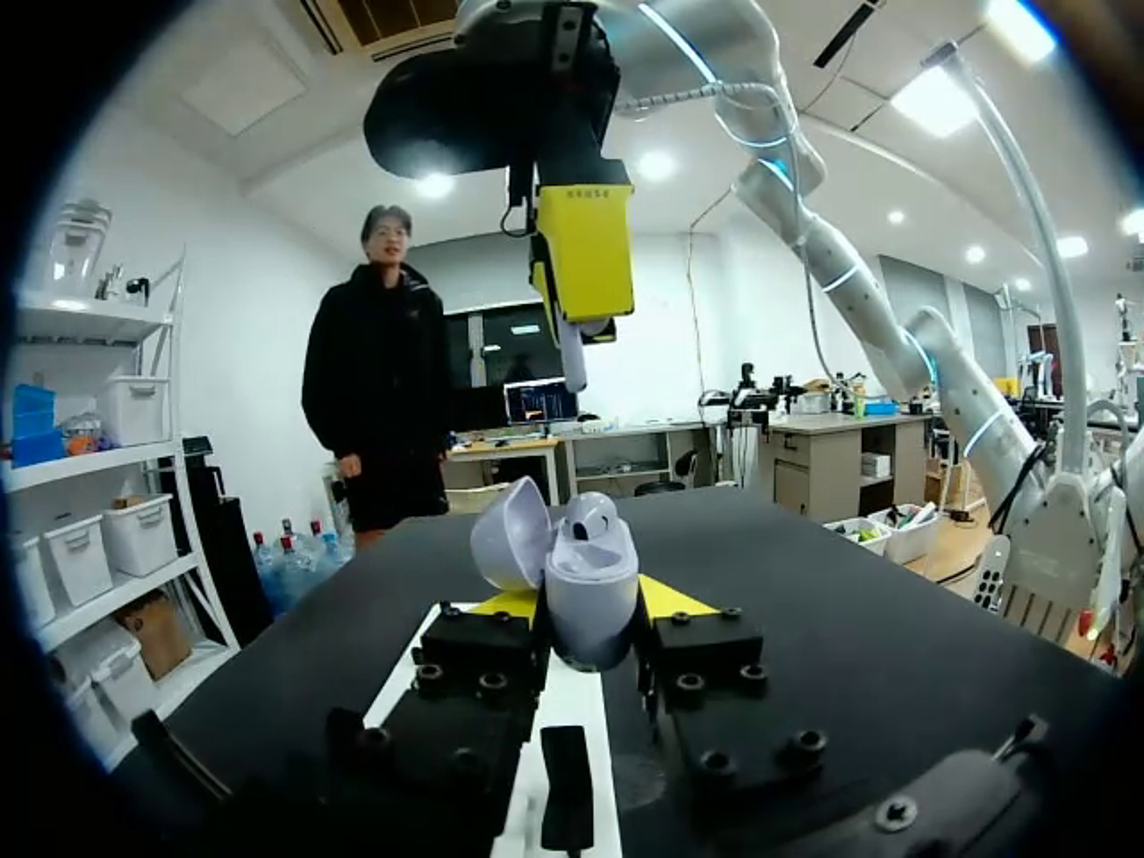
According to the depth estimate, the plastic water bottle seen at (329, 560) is 133.1 cm from the camera.
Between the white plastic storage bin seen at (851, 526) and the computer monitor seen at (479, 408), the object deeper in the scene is the computer monitor.
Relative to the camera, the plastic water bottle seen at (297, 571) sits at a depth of 125.5 cm.
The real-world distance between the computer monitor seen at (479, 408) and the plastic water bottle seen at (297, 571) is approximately 181.0 cm.
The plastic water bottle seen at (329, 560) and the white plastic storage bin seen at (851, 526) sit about 243.6 cm from each other.
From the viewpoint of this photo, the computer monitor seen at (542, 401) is 280.1 cm away.
